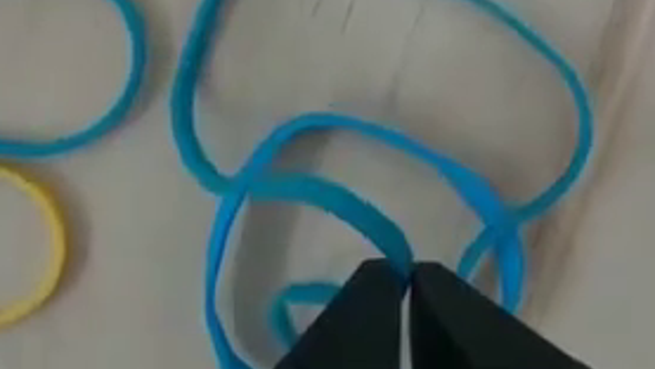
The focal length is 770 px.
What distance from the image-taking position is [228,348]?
15.0cm

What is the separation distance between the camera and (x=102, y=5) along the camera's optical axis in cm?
12.8

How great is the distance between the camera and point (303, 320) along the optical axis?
15.1 cm

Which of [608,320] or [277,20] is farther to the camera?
[608,320]

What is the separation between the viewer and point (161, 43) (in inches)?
5.14

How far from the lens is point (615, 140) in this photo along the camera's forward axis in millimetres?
140

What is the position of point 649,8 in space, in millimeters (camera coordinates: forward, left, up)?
(132, -56, 31)

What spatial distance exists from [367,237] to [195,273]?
0.033m

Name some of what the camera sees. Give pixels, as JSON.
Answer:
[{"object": "blue rubber band", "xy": [377, 109]}]

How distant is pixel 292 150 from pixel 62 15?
0.045m

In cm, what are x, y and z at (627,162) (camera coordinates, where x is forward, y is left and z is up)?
(14.2, -5.6, 0.4)

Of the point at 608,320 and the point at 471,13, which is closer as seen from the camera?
the point at 471,13

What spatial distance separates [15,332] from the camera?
0.489 ft

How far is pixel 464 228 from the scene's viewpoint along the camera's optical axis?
0.477 feet

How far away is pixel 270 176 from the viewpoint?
14.0cm

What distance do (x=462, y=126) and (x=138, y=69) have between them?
0.190ft

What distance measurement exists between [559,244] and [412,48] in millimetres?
49
